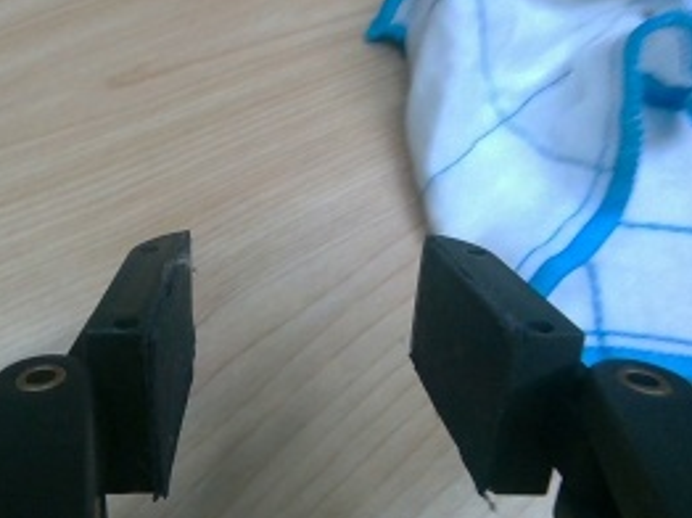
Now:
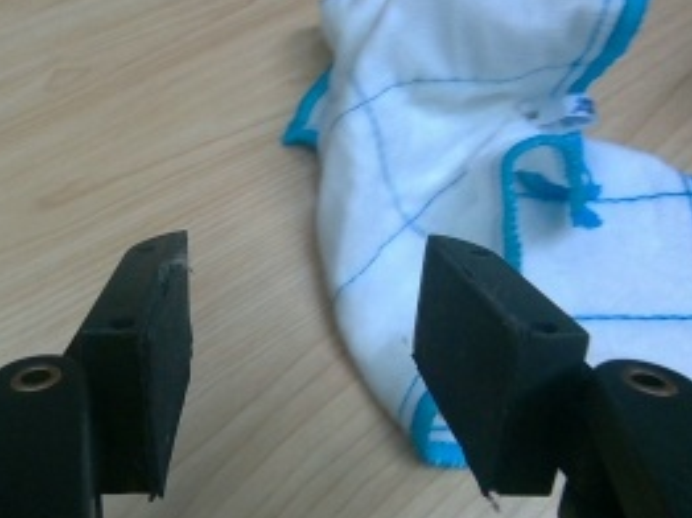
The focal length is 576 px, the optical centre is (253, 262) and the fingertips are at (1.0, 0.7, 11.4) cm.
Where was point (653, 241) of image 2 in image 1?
out of view
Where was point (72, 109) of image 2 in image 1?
out of view
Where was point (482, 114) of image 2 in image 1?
[591, 10]
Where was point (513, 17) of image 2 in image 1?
out of view
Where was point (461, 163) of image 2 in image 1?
[564, 62]
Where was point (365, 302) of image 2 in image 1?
[459, 193]
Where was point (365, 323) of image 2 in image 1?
[459, 214]
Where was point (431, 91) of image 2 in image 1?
out of view
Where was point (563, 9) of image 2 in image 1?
out of view
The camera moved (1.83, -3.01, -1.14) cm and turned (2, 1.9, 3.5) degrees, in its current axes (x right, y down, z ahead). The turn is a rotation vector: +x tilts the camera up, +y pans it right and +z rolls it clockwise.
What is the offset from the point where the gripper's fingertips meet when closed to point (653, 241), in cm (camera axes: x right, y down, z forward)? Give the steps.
Same point in image 1: out of view, so can't triangulate
Depth by eye ≈ 20.2 cm
Right of the camera ≈ 14.2 cm
Down from the camera ≈ -0.7 cm
Offset = (right, down, depth) − fingertips = (14.2, -0.7, 20.2) − (1.0, 0.7, 11.4) = (13.2, -1.4, 8.8) cm
Between the fingers? no
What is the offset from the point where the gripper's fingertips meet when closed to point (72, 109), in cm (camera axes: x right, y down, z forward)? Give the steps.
Same point in image 1: out of view, so can't triangulate
Depth by eye ≈ 23.4 cm
Right of the camera = (x − centre x) × depth ÷ focal length = (72 − 253) × 23.4 ÷ 576 = -7.4 cm
Down from the camera = (y − centre y) × depth ÷ focal length = (109 − 262) × 23.4 ÷ 576 = -6.2 cm
Offset = (right, down, depth) − fingertips = (-7.4, -6.2, 23.4) − (1.0, 0.7, 11.4) = (-8.4, -6.9, 12.0) cm
Between the fingers? no
